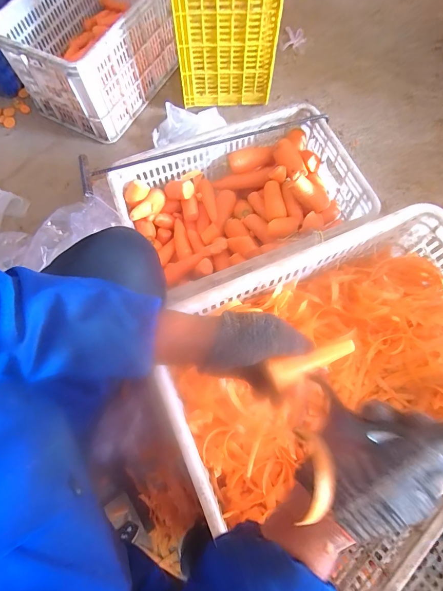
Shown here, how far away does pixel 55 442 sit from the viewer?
0.28m

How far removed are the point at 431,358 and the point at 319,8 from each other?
1427mm

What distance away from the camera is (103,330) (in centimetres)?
32.2

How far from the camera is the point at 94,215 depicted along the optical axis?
2.118ft

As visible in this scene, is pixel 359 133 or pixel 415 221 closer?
pixel 415 221

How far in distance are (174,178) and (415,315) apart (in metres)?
0.64

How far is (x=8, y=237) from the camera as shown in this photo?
2.776ft

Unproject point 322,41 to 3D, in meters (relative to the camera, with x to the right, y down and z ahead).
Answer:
(0.391, -0.982, 1.222)

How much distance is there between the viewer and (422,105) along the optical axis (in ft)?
3.70

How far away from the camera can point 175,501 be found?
0.69m

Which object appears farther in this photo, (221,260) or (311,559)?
(221,260)

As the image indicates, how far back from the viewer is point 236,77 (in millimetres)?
1039

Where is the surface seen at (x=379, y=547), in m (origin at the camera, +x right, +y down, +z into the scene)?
(0.279, 0.442, 0.554)

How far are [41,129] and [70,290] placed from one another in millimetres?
1108

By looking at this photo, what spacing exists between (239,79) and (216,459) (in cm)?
111.5

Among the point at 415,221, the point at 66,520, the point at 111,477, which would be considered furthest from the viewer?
the point at 111,477

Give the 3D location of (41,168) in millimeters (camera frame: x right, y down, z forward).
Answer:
(-633, -446, 1113)

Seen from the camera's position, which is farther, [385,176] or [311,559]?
[385,176]

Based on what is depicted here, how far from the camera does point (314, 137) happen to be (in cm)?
80.1

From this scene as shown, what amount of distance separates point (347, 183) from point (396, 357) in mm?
403

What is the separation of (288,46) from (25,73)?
3.115 feet

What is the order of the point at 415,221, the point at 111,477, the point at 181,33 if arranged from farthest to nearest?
the point at 181,33
the point at 111,477
the point at 415,221

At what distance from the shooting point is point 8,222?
1.00m
